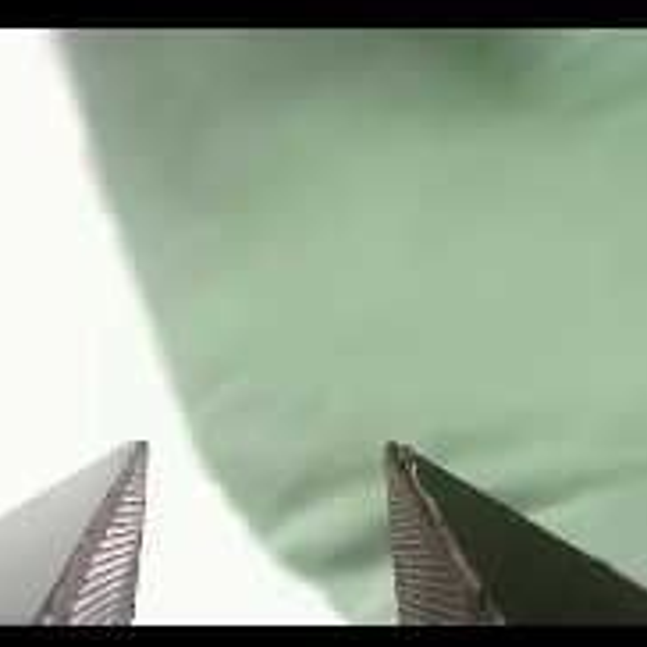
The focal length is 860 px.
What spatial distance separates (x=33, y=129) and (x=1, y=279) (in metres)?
0.034

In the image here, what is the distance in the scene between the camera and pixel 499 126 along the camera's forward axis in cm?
19.9

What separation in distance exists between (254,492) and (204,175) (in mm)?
101

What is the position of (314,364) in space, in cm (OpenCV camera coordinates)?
(-0.2, 1.1, 22.1)

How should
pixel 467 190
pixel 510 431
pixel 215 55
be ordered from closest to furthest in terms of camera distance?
pixel 215 55 → pixel 467 190 → pixel 510 431

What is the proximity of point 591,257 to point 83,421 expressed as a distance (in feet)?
0.459

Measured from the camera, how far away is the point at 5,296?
7.03 inches

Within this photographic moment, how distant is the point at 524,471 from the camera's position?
280 millimetres

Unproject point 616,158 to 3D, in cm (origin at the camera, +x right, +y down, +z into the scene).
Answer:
(7.3, -4.1, 21.7)

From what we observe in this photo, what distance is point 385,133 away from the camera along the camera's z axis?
18.9cm

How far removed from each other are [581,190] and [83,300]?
125 millimetres

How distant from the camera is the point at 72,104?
16.0 centimetres

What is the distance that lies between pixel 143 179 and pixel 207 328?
0.140 ft

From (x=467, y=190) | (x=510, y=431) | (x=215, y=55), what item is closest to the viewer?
(x=215, y=55)

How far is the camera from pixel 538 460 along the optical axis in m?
0.279

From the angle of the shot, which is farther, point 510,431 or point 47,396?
point 510,431

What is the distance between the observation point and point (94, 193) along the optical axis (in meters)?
0.172

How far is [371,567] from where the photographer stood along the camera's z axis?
28.2 cm

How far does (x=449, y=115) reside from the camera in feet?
0.631

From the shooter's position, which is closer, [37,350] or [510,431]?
[37,350]

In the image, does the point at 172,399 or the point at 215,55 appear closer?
the point at 215,55

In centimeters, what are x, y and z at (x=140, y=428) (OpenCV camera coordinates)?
(-4.6, 2.6, 21.3)

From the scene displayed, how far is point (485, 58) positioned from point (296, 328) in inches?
2.98
